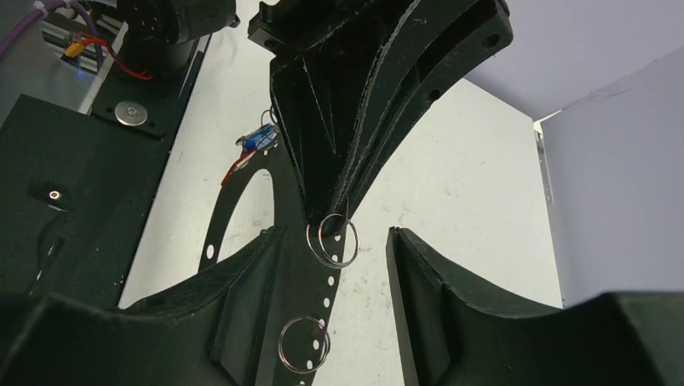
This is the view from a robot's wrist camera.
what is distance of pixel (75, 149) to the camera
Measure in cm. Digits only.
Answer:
34.7
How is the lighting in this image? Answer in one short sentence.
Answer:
The scene is lit well enough to see clearly, though the black parts look quite dark.
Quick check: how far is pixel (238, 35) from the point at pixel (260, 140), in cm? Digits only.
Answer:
34.2
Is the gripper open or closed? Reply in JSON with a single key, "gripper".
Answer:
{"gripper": "open"}
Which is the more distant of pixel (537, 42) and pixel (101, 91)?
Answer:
pixel (537, 42)
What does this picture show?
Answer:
A wrist camera's view past two dark gripper fingers shows a black mechanical part with thin metal rings near its tip, above a white surface with a black perforated piece, wires and other hardware.
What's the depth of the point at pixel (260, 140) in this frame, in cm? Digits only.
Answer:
22.1
